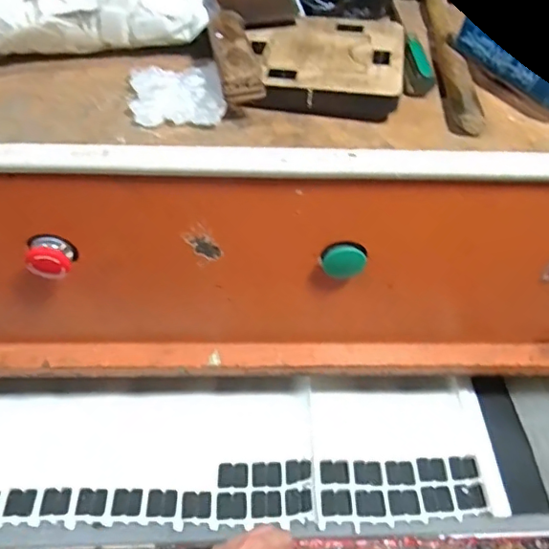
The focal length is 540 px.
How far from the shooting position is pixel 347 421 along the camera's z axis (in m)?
0.657

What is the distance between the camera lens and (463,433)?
658 millimetres

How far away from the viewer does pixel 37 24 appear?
449mm

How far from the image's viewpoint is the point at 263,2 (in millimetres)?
504

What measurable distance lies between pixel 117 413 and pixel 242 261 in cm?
29.5

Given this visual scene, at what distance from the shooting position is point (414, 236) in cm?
48.2

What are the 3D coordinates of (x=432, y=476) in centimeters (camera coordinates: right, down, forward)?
(18.5, 23.7, 62.8)

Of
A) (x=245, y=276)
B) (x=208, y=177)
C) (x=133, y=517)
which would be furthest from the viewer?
(x=133, y=517)

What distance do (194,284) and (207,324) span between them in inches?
2.55

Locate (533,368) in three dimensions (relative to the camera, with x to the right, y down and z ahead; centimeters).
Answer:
(29.9, 10.9, 62.0)

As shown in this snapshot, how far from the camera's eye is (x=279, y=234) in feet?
1.542

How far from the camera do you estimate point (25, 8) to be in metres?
0.453

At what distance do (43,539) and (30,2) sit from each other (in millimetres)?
530

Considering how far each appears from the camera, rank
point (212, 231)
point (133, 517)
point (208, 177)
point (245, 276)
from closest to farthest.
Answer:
point (208, 177), point (212, 231), point (245, 276), point (133, 517)

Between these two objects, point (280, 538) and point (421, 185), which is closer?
point (421, 185)

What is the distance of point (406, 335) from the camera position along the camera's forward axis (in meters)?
0.605

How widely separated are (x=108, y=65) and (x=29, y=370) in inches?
13.16

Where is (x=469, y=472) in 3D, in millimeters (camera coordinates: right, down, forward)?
(228, 233, 629)

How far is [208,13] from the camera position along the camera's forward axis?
478mm

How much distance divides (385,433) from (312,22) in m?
0.468

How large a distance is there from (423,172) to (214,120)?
0.170 m

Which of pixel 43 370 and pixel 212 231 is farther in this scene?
pixel 43 370

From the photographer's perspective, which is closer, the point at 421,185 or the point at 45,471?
the point at 421,185
